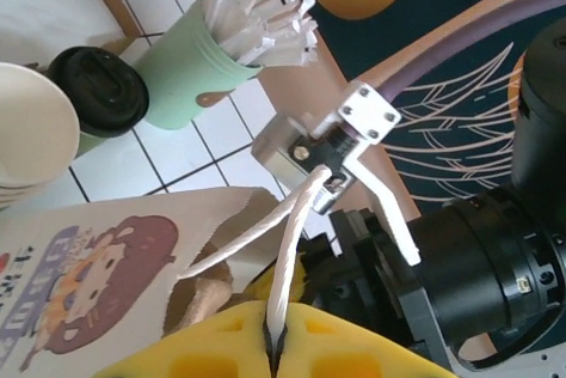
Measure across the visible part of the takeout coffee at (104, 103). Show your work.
Real span ≈ 8.2 cm
Endpoints: (83, 47), (117, 135)
Span in pixels = sqrt((117 - 83)^2 + (135 - 47)^2) = 94 px
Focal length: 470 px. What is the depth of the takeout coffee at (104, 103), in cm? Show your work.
Distance from the camera = focal length * real span / span in pixels = 470 * 8.2 / 94 = 41.0 cm
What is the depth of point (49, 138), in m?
0.341
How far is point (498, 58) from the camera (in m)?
0.666
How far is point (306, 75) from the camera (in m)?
0.830
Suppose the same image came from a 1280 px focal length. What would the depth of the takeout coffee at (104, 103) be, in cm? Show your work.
Distance from the camera = focal length * real span / span in pixels = 1280 * 8.2 / 94 = 111.7 cm
